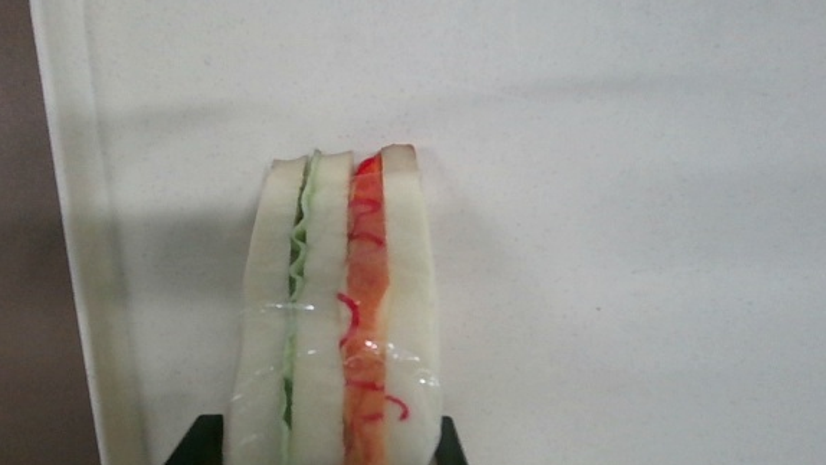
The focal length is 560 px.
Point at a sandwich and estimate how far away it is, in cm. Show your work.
Pixel: (337, 383)
Opposite edges: (236, 372), (438, 372)
Size in pixels = 438 - 236 = 202 px
Actual size ≈ 4.9 cm
Distance = focal length · actual size / size in pixels = 560 · 4.9 / 202 = 13.6 cm
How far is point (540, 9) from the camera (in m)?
0.178
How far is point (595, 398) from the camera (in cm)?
20.1
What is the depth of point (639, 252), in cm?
19.1
